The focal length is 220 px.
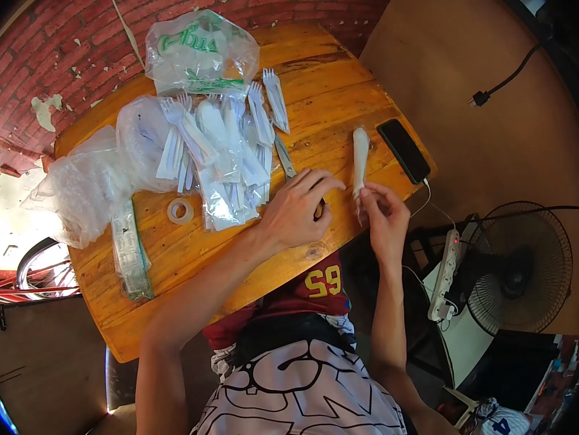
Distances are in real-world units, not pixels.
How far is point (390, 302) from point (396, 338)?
0.267ft

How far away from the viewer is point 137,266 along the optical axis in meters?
0.317

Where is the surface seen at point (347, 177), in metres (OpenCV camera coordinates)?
(0.113, -0.078, 0.423)

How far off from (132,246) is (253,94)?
367 mm

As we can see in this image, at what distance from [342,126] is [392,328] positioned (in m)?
0.413

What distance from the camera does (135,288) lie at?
0.310 m

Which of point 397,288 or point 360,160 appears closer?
point 397,288

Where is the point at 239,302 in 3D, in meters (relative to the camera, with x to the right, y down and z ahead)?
(-0.084, 0.143, 0.349)

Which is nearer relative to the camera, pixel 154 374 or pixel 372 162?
pixel 154 374

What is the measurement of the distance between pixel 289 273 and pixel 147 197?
0.294m

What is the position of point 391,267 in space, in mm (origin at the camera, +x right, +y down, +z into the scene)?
(167, 82, 331)

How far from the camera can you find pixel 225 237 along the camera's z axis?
362 millimetres

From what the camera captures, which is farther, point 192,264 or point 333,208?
point 333,208

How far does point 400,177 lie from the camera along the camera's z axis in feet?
1.469

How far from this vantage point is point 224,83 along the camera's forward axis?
0.262m

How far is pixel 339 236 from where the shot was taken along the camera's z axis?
401mm

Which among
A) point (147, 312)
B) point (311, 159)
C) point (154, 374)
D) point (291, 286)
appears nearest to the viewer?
point (154, 374)

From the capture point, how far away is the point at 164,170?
0.989 feet

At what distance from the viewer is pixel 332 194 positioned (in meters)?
0.406

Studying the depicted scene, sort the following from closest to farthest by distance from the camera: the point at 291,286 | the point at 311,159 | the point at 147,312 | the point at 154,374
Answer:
the point at 154,374, the point at 147,312, the point at 311,159, the point at 291,286

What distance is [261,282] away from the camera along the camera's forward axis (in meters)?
0.362

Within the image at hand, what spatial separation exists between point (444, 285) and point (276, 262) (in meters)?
0.547

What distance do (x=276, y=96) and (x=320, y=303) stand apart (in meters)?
0.476
